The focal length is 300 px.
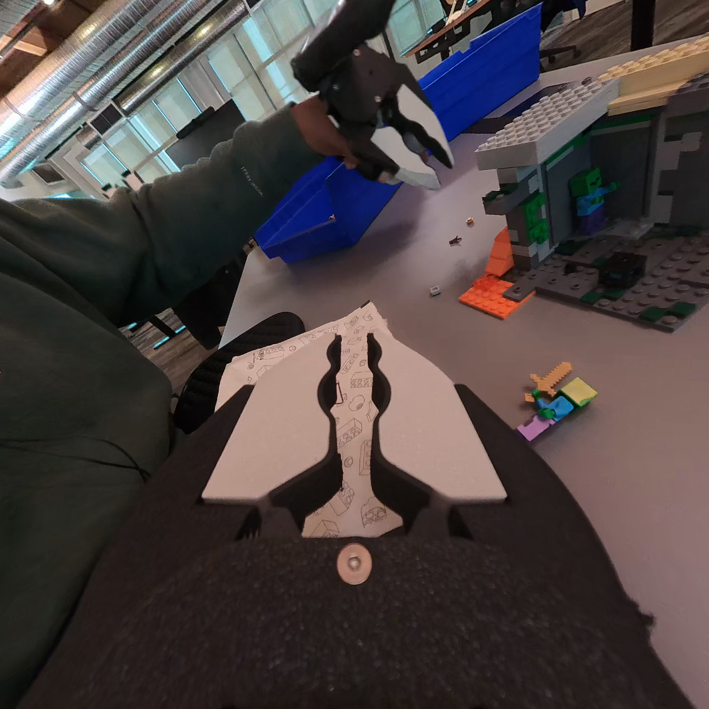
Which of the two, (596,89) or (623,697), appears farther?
(596,89)

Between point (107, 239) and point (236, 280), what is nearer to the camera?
point (107, 239)

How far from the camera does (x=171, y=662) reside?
0.130ft

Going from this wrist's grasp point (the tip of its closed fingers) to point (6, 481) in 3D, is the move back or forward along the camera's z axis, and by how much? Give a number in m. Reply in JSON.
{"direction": "forward", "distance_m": 0.053}

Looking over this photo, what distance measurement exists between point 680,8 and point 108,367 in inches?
176.50

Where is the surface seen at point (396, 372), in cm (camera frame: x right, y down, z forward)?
(1.4, 0.6, 10.1)

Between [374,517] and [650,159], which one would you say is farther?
[650,159]

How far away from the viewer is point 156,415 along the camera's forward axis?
0.311 meters

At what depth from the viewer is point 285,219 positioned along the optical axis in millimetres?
596

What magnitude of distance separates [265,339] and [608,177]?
33.7cm

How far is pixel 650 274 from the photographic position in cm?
18.4

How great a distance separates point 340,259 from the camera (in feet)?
1.524

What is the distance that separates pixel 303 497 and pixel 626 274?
0.714 feet

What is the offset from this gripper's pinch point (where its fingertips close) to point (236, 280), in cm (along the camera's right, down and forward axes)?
(-54.8, -33.4, 123.4)

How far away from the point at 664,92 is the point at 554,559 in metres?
0.235

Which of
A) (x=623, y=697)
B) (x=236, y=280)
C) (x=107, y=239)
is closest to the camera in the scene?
(x=623, y=697)

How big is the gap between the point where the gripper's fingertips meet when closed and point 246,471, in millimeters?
87

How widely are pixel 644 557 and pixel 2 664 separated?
318 mm

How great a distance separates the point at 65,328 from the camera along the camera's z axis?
0.277 m

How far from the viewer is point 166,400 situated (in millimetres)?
339

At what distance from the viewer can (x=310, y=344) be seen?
116 millimetres

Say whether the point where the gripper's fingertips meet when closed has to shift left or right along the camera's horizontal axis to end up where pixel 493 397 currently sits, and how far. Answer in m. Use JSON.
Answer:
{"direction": "right", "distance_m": 0.086}

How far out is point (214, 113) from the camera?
4581 mm

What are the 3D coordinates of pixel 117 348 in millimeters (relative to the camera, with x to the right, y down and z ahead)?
(-251, -7, 316)

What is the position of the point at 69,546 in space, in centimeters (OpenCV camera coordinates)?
(-19.3, 13.0, 20.2)

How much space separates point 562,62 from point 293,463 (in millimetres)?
4513

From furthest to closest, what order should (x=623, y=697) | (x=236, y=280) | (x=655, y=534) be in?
(x=236, y=280) → (x=655, y=534) → (x=623, y=697)
